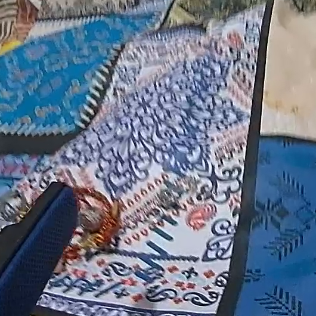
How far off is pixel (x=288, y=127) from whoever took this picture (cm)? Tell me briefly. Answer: Along the camera's viewing axis, pixel (x=288, y=127) is 22.5 cm out.
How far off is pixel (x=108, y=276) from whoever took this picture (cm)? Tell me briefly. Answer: Along the camera's viewing axis, pixel (x=108, y=276) is 17.9 cm out.
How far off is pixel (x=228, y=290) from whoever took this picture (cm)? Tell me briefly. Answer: Along the camera's viewing axis, pixel (x=228, y=290) is 15.2 cm out.
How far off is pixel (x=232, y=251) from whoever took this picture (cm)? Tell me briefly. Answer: Along the camera's viewing axis, pixel (x=232, y=251) is 17.2 cm out.
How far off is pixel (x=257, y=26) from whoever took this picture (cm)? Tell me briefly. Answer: Along the camera's viewing axis, pixel (x=257, y=26) is 29.8 cm out.
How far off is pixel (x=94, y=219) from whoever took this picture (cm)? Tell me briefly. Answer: Along the camera's viewing axis, pixel (x=94, y=219) is 21.3 cm out.
